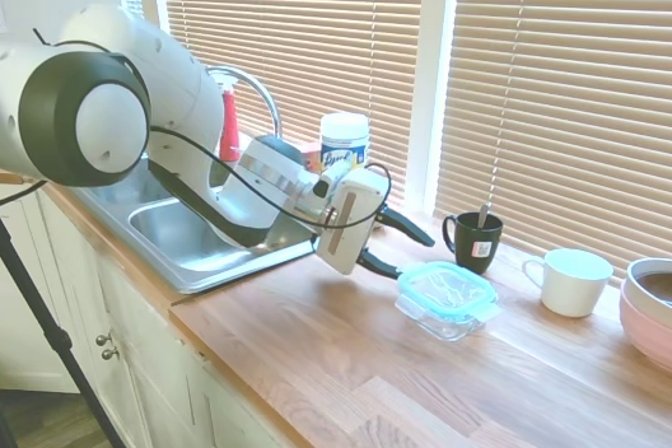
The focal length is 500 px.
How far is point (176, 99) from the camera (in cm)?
54.2
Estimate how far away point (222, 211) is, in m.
0.712
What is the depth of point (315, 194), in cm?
80.7
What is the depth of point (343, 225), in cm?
83.7
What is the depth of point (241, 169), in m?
0.753
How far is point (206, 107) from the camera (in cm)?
58.7
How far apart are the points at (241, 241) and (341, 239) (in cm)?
18.3
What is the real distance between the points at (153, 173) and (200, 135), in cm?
7.6
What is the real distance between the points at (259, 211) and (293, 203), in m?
0.092
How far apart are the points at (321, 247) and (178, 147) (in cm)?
36.0
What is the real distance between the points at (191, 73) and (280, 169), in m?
0.217
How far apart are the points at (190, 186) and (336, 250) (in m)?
0.311
